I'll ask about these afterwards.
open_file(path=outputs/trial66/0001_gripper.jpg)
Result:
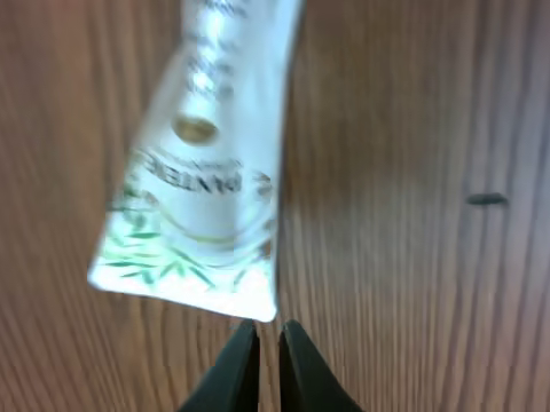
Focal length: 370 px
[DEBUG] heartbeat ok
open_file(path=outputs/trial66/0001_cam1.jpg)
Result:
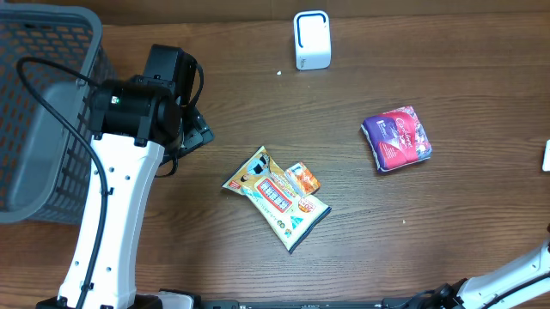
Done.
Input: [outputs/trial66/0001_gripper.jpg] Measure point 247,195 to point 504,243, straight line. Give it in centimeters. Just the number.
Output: 10.8
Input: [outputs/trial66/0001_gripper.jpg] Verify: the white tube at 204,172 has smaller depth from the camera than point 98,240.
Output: Yep
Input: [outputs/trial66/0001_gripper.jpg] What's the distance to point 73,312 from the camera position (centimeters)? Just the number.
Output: 19.7
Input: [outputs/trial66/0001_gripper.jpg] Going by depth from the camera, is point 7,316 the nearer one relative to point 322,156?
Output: Nope
